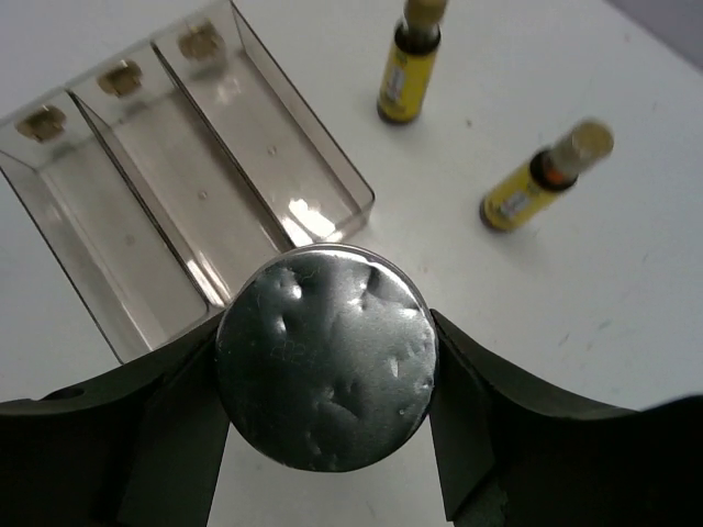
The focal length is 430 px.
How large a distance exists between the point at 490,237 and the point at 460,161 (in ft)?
0.265

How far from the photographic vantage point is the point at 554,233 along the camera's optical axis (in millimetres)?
415

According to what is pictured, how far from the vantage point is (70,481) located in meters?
0.059

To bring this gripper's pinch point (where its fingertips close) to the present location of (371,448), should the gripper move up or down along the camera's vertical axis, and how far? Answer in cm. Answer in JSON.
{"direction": "down", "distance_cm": 2.7}

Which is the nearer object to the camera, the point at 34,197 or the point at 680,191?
the point at 34,197

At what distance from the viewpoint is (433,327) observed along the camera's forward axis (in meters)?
0.109

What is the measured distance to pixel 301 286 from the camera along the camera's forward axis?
0.108 metres

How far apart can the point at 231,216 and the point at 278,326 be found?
1.038ft

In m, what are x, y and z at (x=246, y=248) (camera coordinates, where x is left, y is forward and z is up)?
(0.097, 0.398, 0.020)

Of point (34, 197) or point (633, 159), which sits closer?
point (34, 197)

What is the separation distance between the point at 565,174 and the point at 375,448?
25.9 cm

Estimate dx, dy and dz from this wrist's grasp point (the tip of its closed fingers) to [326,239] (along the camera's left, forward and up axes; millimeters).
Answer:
(17, 244, 44)

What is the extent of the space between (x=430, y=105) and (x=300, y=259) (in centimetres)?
37.3

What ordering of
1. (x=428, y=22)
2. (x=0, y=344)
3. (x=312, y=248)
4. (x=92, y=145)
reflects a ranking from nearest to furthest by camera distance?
(x=312, y=248), (x=428, y=22), (x=0, y=344), (x=92, y=145)

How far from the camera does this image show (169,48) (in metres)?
0.377

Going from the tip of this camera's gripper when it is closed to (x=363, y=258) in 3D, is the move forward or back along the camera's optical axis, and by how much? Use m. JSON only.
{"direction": "back", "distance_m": 0.040}

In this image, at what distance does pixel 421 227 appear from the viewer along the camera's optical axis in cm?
41.0

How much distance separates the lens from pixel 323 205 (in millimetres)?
409

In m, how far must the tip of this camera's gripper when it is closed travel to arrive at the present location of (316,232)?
0.260

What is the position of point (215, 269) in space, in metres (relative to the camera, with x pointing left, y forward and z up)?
(0.124, 0.393, 0.001)

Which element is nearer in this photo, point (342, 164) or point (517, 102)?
point (342, 164)

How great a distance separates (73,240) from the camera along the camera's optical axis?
15.45 inches

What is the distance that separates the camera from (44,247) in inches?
15.37

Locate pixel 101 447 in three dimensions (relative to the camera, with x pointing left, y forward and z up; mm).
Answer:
(37, 62, -26)

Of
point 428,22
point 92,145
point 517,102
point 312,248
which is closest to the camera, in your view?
point 312,248

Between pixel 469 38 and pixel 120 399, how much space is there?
0.488 meters

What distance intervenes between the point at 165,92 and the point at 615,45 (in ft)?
1.546
